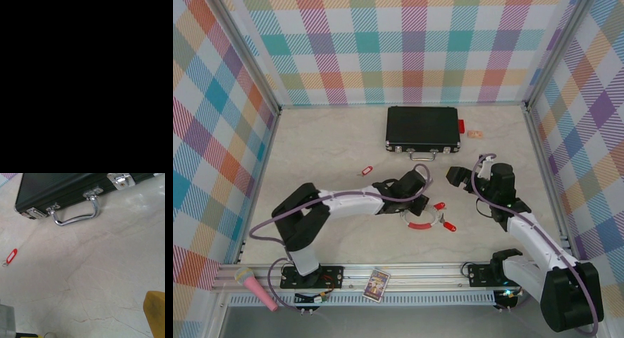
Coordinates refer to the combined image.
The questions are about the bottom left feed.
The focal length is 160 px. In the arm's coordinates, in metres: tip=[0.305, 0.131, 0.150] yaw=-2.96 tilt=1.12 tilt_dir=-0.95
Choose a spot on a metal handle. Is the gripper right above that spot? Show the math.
Metal handle: pixel (76, 218)
Where the gripper would land: (142, 313)
Offset right in the image ≈ -0.075 m
Offset up in the image ≈ 0.164 m
Image right, in the arm's axes = (cos(yaw), sin(yaw)) = (cos(-2.96), sin(-2.96)) = (-0.984, -0.181)
Image up, in the arm's axes = (-sin(yaw), cos(yaw)) = (0.181, -0.984)
Move = offset right · image right + offset up · image up = -0.075 · (-0.984, -0.181) + 0.164 · (0.181, -0.984) = (0.103, -0.148) m
Target = tip + move = (0.305, 0.131) + (0.103, -0.148) = (0.408, -0.017) m
Length of the move = √(0.103² + (-0.148)²) = 0.180 m
Lined up (within 0.02 m)? 0.180 ≥ 0.02, so no
